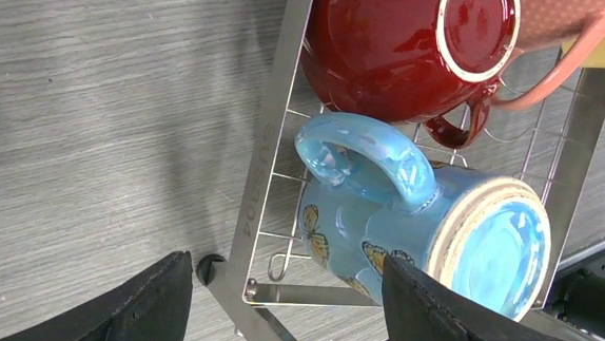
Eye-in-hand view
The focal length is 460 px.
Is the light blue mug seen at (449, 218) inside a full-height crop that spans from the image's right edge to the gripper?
yes

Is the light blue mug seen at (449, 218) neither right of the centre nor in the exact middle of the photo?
no

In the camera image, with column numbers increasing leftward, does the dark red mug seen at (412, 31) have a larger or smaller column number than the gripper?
smaller

